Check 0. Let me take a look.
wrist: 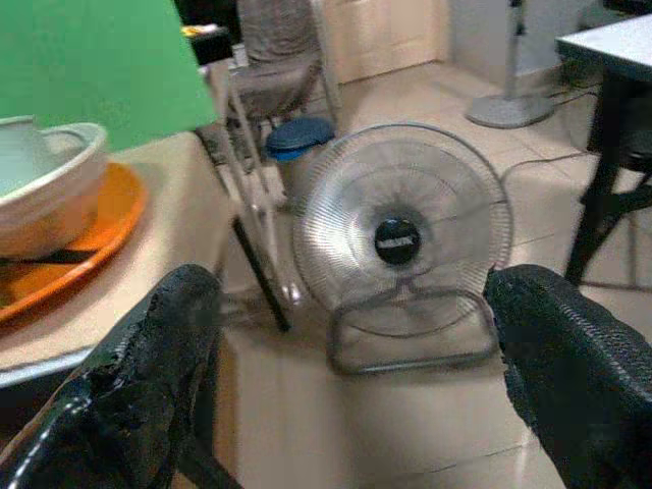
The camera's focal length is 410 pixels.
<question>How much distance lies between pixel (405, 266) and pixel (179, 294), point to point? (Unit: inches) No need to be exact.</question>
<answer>About 29 in</answer>
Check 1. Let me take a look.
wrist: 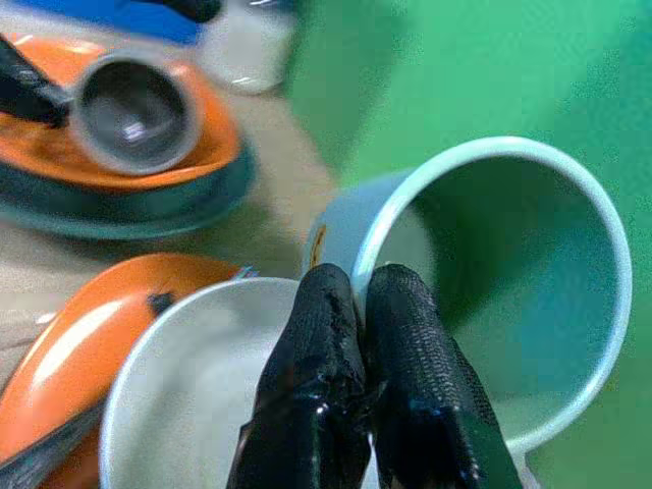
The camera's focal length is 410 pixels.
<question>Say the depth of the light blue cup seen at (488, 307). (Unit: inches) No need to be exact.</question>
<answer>About 6 in</answer>
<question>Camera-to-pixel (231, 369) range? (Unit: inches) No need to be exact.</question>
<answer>About 9 in</answer>
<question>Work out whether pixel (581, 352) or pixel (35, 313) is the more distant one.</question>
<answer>Pixel (35, 313)</answer>
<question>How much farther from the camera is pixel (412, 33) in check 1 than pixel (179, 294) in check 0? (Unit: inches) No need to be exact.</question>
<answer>11 in</answer>
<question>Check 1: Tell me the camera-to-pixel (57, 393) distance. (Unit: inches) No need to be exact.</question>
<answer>About 8 in</answer>
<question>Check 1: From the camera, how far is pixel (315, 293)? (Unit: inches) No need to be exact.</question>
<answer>About 3 in</answer>
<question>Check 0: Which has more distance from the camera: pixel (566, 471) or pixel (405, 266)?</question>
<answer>Pixel (405, 266)</answer>
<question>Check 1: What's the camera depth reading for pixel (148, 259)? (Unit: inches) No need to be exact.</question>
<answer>About 11 in</answer>
